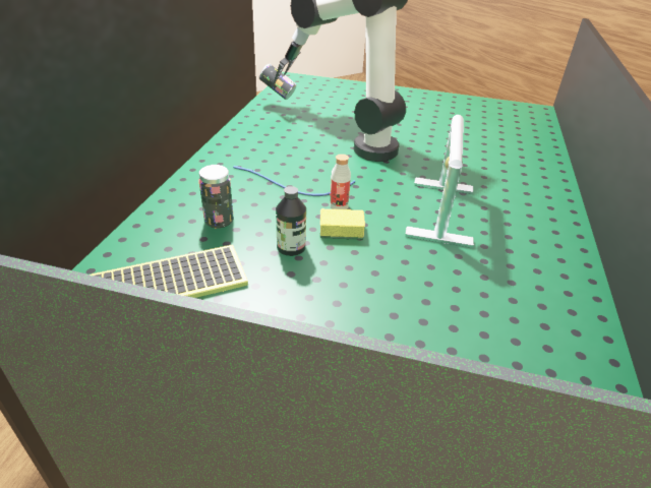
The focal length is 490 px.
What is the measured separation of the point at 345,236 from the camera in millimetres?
1146

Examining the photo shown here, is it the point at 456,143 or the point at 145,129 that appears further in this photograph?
the point at 145,129

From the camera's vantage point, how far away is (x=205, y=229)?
116.1cm

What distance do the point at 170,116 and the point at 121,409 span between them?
963 mm

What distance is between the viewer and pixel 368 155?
1460 mm

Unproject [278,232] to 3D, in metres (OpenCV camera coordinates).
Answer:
(-0.104, -0.026, 1.071)

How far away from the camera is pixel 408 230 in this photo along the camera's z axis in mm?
1170

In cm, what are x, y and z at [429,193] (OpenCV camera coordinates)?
(28.6, -13.8, 133.4)

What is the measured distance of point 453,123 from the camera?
120.6 cm

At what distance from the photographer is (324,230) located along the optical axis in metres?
1.135

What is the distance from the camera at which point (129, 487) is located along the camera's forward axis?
42.61 inches

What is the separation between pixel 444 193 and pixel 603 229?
40.5 cm

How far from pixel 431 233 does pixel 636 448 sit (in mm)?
644

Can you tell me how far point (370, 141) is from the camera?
146.6cm

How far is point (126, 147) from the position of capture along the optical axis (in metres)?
1.340

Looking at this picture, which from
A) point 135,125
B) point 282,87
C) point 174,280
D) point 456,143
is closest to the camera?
point 174,280

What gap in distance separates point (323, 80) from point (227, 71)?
404 mm

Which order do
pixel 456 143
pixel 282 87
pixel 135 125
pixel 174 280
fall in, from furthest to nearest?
pixel 282 87 → pixel 135 125 → pixel 456 143 → pixel 174 280

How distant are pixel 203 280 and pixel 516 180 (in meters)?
0.942

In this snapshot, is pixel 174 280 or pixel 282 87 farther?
pixel 282 87

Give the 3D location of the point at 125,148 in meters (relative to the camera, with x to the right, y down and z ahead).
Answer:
(-0.550, -0.262, 1.336)

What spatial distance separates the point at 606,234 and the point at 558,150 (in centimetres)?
54.9

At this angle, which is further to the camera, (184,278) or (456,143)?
(456,143)
